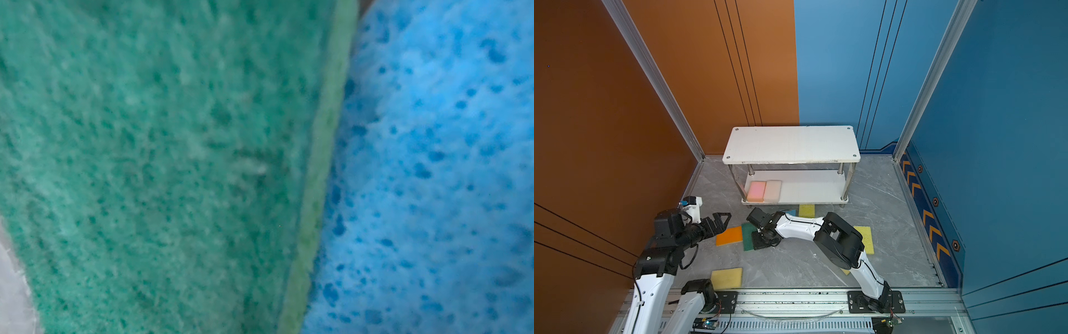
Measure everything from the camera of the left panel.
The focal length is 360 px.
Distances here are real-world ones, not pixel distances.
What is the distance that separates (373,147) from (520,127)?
0.02m

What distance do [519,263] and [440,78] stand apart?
0.103 feet

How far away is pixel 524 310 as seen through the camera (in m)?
0.06

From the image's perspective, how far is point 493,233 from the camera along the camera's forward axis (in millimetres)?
63

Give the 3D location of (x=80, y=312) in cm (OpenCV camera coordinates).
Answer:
(-5.1, 3.7, 9.3)

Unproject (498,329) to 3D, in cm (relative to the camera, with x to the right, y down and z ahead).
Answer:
(4.0, 2.6, 6.5)

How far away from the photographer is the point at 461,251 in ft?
0.21

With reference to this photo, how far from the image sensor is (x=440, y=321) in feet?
0.22

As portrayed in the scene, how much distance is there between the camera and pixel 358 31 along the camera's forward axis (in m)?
0.07

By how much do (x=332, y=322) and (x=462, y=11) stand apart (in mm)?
57

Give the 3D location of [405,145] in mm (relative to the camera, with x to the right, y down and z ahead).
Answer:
(24, -3, 65)

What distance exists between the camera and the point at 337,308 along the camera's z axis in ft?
0.24

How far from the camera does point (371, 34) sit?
0.212 ft

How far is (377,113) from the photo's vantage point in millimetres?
66

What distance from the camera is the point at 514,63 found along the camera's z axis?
5.9 centimetres

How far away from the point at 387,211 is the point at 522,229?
20mm
